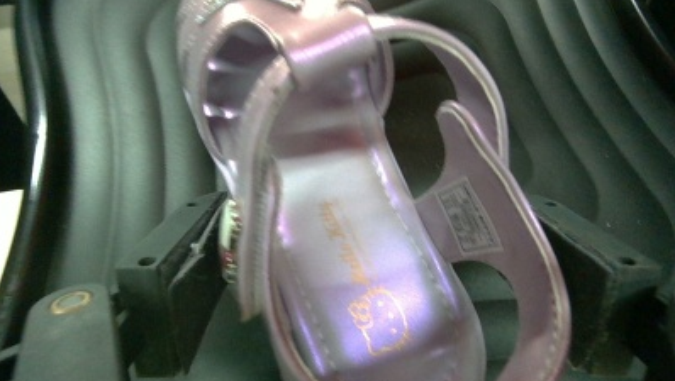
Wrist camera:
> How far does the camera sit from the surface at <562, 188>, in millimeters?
143
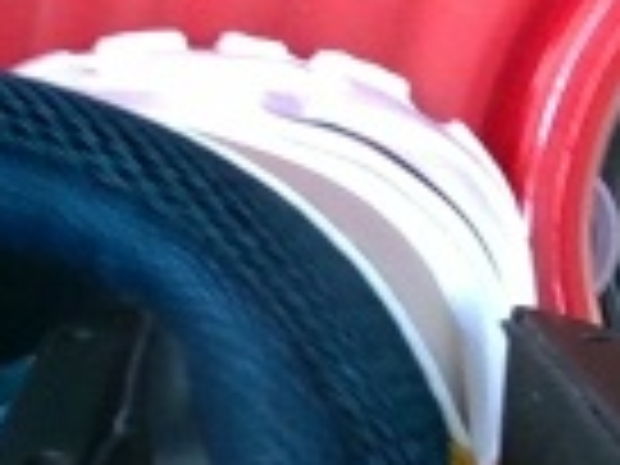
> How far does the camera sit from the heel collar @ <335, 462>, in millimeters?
78
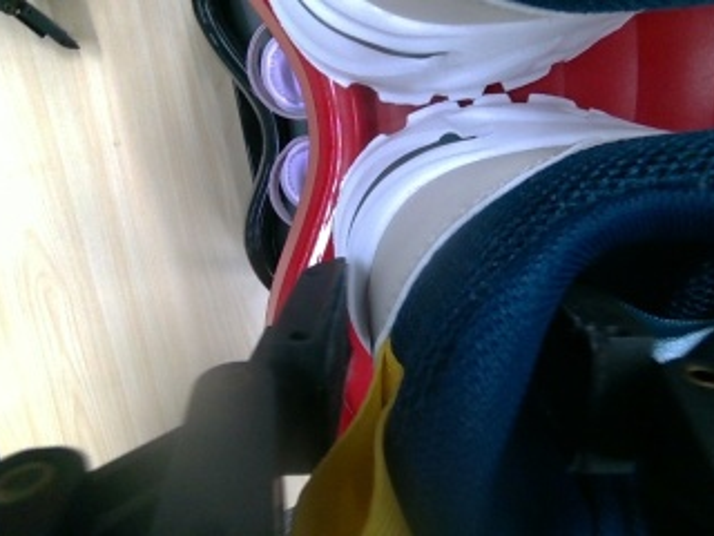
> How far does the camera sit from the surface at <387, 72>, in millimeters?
126
